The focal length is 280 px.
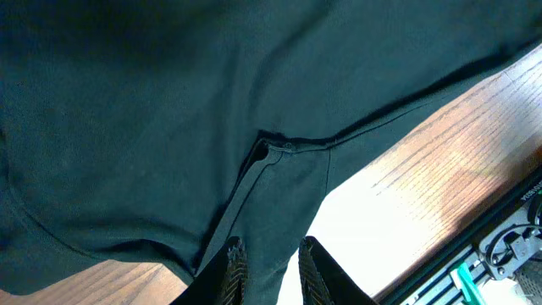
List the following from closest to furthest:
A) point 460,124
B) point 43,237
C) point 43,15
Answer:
point 43,15
point 43,237
point 460,124

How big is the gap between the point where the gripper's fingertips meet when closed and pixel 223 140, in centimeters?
17.1

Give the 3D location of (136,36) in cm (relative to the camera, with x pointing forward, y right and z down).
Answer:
(22.4, -11.2, -9.6)

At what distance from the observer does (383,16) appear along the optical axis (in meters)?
0.268

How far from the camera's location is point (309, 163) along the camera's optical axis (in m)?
0.275

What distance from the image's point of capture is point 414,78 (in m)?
0.287

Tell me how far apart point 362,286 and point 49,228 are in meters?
0.321

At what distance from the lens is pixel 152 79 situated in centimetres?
23.2

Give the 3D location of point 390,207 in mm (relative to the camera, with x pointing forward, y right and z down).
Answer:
(308, 133, 62)

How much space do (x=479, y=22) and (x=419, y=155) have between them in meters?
0.156

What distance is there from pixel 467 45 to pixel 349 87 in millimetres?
146

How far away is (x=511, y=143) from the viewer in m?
0.331

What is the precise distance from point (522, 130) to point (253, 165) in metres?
0.332

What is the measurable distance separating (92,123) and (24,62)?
0.064 metres

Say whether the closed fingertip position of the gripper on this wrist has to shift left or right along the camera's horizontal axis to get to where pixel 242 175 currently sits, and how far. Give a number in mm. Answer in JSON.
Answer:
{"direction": "left", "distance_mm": 28}

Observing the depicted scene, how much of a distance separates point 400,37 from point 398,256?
0.797ft

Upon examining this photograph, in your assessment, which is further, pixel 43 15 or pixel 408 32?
pixel 408 32

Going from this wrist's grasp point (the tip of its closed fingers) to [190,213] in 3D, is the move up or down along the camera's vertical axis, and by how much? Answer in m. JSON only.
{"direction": "down", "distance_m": 0.023}

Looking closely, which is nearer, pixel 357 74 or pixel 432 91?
pixel 357 74

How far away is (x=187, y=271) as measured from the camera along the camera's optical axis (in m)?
0.263

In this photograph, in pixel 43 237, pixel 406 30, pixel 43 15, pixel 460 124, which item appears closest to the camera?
pixel 43 15

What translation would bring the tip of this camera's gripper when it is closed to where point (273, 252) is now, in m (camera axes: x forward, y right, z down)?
(0.180, 0.001, 0.066)

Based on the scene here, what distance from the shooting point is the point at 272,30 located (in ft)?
0.812

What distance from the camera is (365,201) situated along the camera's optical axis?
0.983 ft

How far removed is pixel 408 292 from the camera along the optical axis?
31.8 centimetres

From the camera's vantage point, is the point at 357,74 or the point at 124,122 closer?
the point at 124,122

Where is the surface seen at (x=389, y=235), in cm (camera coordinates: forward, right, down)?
(31.4, 13.3, 9.5)
